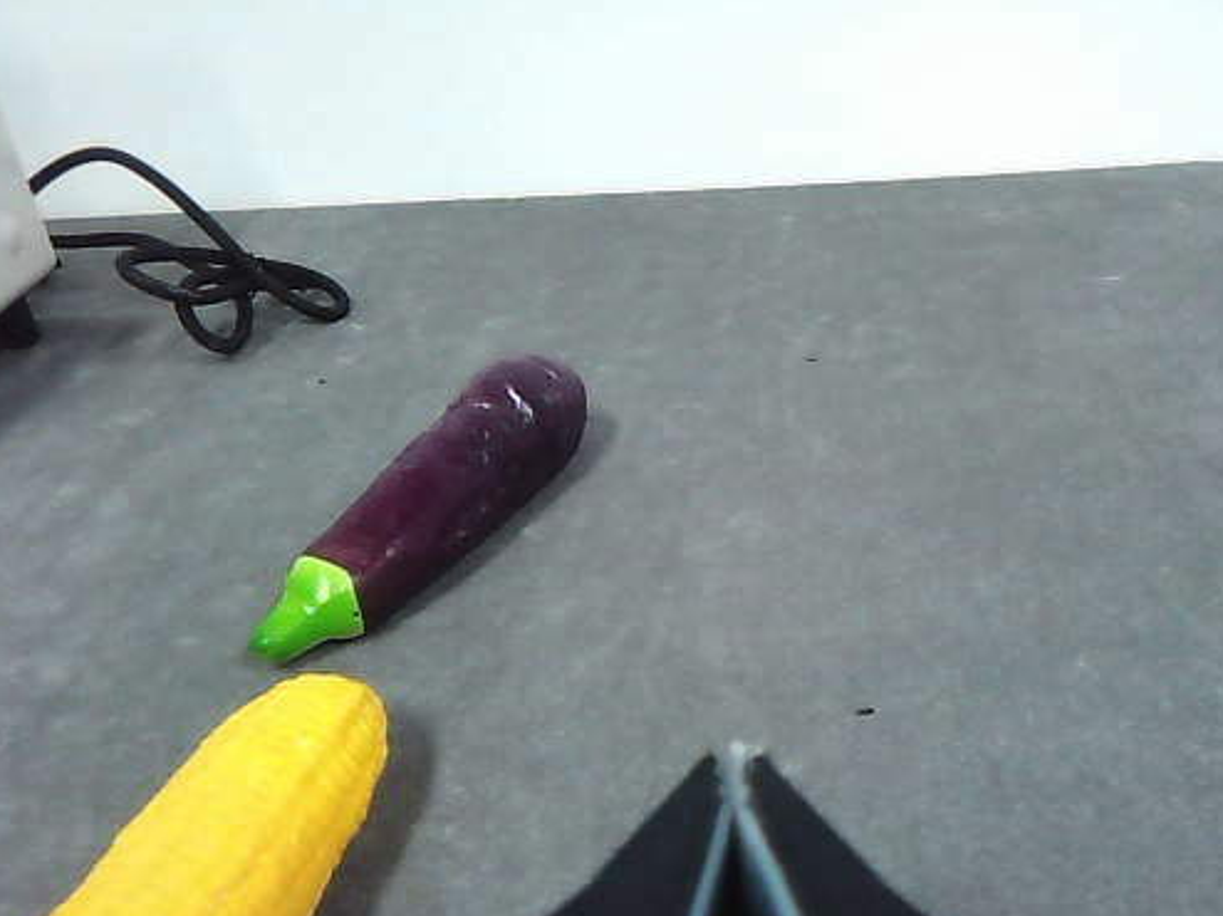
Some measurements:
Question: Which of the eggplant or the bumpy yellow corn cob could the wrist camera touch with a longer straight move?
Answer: the eggplant

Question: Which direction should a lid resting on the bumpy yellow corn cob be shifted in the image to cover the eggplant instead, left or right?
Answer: right

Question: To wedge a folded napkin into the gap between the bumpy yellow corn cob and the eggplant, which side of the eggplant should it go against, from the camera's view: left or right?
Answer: left

